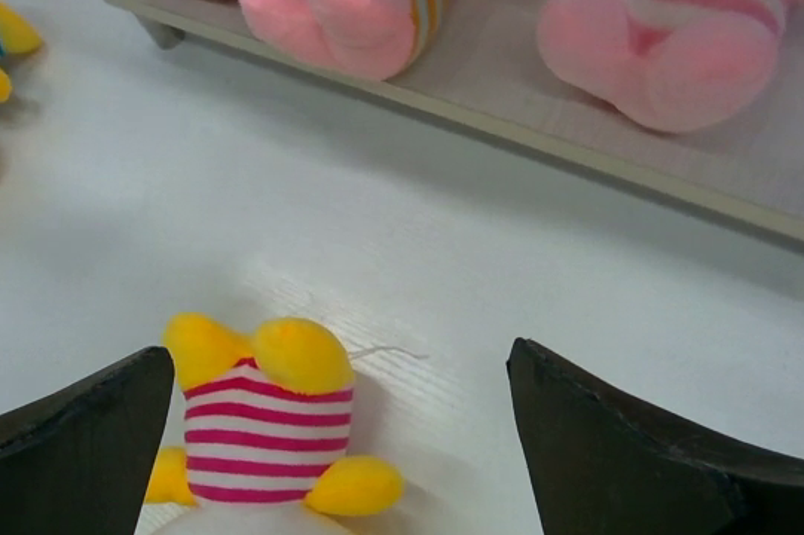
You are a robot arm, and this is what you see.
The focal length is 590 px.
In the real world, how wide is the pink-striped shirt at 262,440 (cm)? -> 5.3 centimetres or so.
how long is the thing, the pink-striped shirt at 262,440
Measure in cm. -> close to 7.7 centimetres
